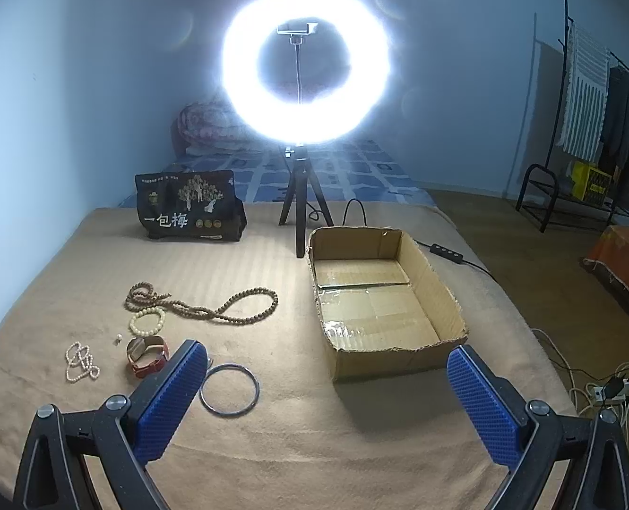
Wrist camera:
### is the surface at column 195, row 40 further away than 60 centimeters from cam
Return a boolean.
True

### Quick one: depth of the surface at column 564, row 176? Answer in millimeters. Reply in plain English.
The surface at column 564, row 176 has a depth from the camera of 1412 millimeters.

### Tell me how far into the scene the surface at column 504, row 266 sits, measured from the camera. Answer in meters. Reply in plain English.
In camera coordinates, the surface at column 504, row 266 has a depth of 1.127 meters.

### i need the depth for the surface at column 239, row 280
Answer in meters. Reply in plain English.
The depth of the surface at column 239, row 280 is 0.469 meters.

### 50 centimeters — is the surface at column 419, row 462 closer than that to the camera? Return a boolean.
True

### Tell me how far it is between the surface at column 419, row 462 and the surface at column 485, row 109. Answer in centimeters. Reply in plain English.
The Euclidean distance from the surface at column 419, row 462 to the surface at column 485, row 109 measures 208.0 centimeters.

